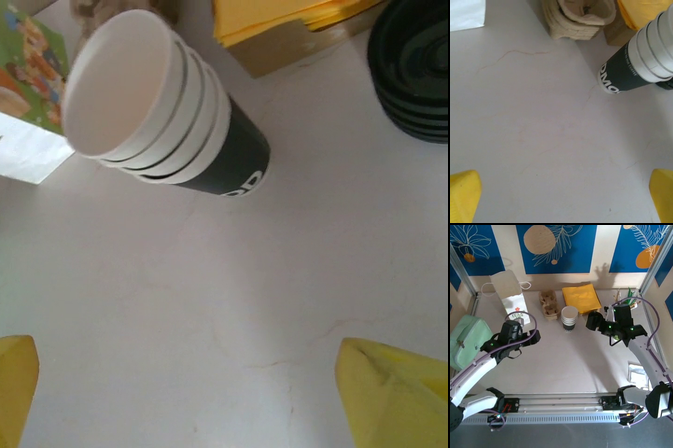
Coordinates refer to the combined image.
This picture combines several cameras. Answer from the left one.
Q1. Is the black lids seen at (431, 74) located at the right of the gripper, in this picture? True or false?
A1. True.

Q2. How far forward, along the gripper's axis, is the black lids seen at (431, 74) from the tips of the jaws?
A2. Around 15.7 cm.

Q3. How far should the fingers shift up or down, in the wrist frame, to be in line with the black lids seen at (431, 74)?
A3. Up: 5.5 cm.

